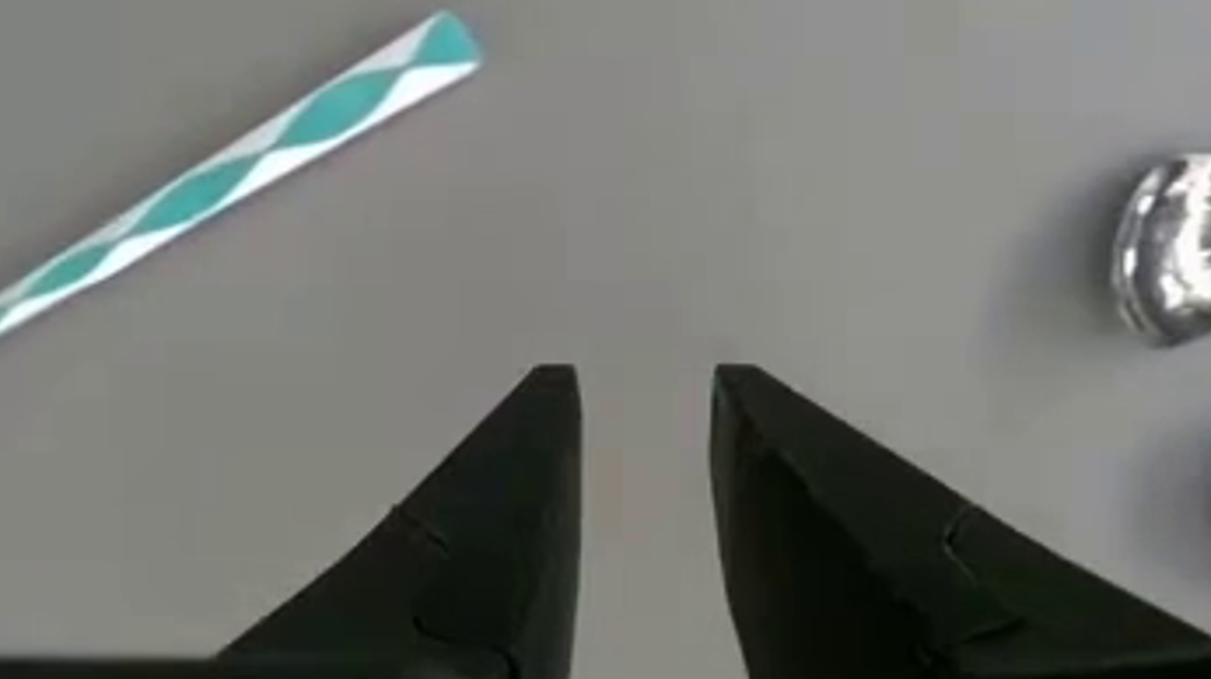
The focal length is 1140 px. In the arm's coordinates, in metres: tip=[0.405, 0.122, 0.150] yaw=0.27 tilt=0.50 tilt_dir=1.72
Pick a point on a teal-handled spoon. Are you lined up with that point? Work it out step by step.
Teal-handled spoon: at (8, 323)
Spot straight below the gripper: (566, 403)
Error right in the image ≈ -0.116 m
Error up in the image ≈ 0.016 m
Image right, in the arm's axes = (cos(yaw), sin(yaw)) = (cos(0.27), sin(0.27)) = (0.964, 0.267)
Image up, in the arm's axes = (-sin(yaw), cos(yaw)) = (-0.267, 0.964)
Move = error right * image right + error up * image up = -0.116 * (0.964, 0.267) + 0.016 * (-0.267, 0.964) = (-0.116, -0.016) m
Target = tip + move = (0.405, 0.122) + (-0.116, -0.016) = (0.289, 0.106) m
Length of the move = sqrt((-0.116)^2 + (-0.016)^2) = 0.117 m
Lined up (within 0.02 m)? 0.117 >= 0.02, so no
